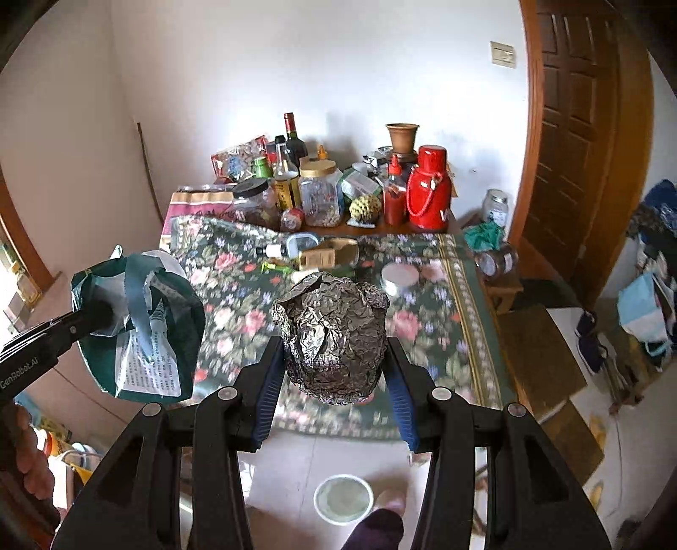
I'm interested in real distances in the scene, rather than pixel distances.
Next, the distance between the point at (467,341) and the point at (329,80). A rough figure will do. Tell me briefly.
I'd say 81 cm.
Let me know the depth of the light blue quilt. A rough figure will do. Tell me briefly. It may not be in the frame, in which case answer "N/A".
N/A
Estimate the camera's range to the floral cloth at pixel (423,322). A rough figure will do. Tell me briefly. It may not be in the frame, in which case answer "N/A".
Looks like 40 cm.
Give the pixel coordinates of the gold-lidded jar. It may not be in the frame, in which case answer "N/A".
(320,195)
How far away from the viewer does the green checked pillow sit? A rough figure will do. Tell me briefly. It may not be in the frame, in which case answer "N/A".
N/A
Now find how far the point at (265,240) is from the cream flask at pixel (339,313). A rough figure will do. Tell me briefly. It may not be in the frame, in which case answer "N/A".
N/A
